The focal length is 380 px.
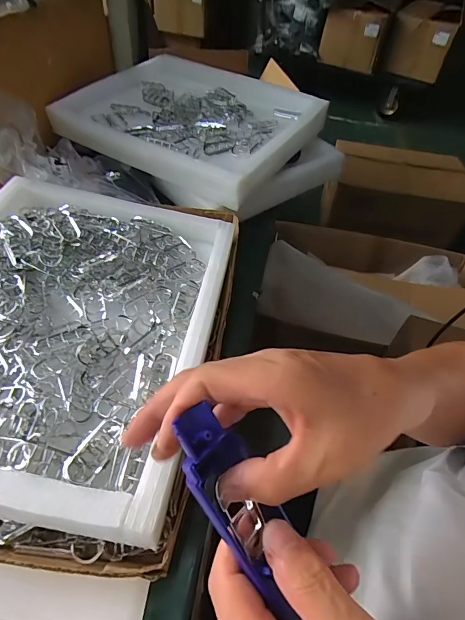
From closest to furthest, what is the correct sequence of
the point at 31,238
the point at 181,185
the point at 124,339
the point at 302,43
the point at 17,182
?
1. the point at 124,339
2. the point at 31,238
3. the point at 17,182
4. the point at 181,185
5. the point at 302,43

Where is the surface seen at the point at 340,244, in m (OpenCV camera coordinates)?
(0.322, -0.196, 1.144)

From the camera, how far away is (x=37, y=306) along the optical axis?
37.0 centimetres

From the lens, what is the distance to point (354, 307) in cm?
93.7

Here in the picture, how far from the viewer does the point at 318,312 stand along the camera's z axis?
93.1 centimetres

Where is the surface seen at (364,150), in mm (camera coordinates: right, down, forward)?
(540, -650, 1567)

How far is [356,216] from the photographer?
1.582 meters

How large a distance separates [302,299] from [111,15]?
2.234 ft

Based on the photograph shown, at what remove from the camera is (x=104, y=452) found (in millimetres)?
280

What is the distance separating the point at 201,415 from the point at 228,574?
79 mm

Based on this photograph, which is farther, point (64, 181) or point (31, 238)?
point (64, 181)

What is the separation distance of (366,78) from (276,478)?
2609 mm

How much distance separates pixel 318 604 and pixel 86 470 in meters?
0.174

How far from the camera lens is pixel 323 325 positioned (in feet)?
3.055

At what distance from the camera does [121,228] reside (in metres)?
0.452

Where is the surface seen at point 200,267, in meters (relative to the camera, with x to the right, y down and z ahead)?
(-0.037, -0.048, 0.433)

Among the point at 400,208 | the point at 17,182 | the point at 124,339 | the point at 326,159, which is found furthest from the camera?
the point at 400,208

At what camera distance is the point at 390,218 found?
1.610 m

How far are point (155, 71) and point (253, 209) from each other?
36.6 centimetres

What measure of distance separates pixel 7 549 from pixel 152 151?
46.5 centimetres

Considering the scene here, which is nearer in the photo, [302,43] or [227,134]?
[227,134]

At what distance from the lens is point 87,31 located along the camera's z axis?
25.92 inches

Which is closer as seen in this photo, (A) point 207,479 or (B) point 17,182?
(A) point 207,479
